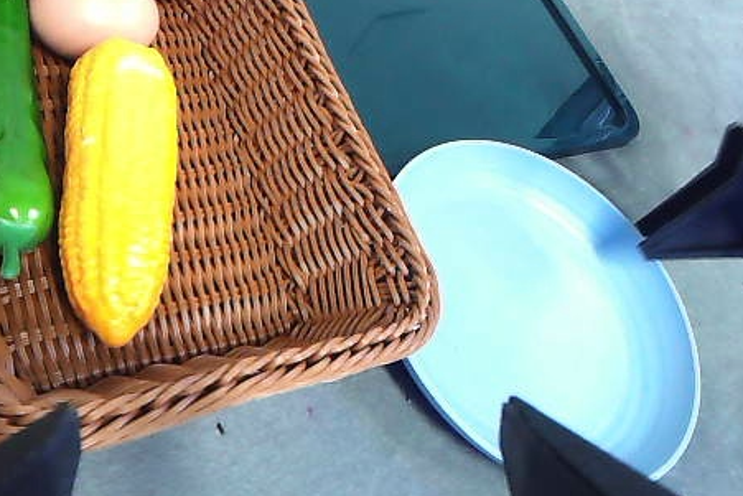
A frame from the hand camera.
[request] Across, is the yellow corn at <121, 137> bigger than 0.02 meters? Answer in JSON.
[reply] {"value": true}
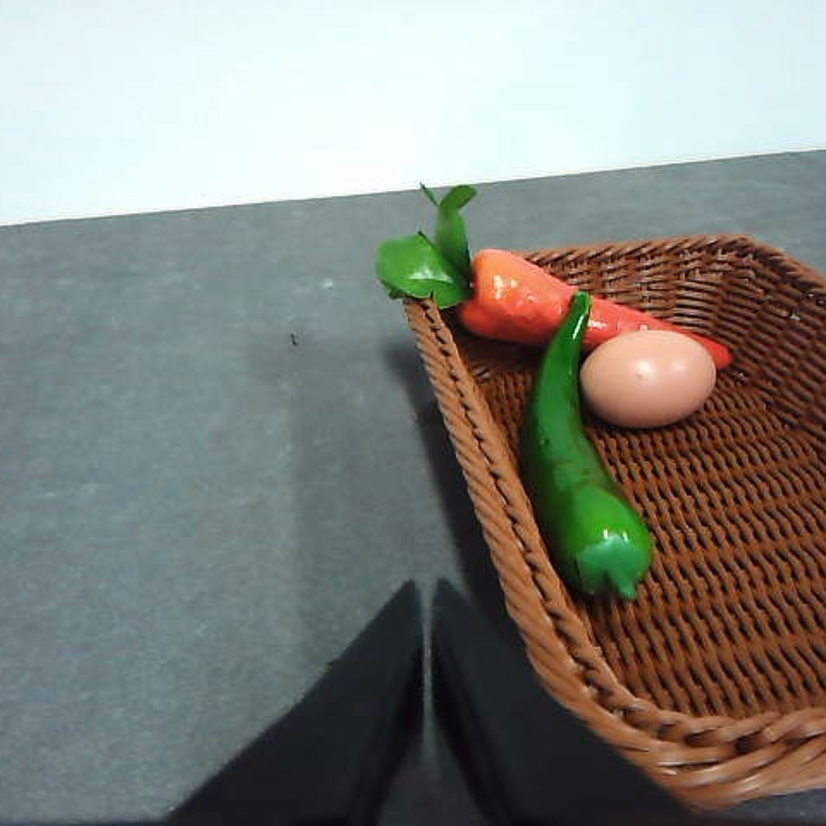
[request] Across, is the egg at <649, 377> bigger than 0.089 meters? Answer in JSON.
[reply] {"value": false}
